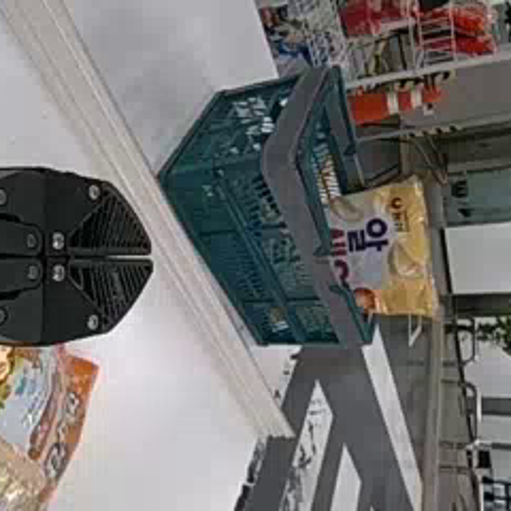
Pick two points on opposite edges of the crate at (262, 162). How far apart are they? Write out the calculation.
True size ~ 32.8 cm
Opposite edges: (242, 90), (296, 342)
Size in pixels = sqrt((296 - 242)**2 + (342 - 90)**2) = 258 px
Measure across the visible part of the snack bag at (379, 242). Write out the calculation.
True size ~ 16.3 cm
Opposite edges: (373, 191), (388, 313)
Size in pixels = sqrt((388 - 373)**2 + (313 - 191)**2) = 123 px
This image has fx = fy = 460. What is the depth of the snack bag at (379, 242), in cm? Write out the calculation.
Distance = focal length * true size / size in pixels = 460 * 16.3 / 123 = 61.0 cm
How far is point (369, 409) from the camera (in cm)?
395.6
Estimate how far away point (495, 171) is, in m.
8.753
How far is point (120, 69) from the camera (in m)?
0.441
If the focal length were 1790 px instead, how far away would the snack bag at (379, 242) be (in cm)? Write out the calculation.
Distance = focal length * true size / size in pixels = 1790 * 16.3 / 123 = 237.2 cm
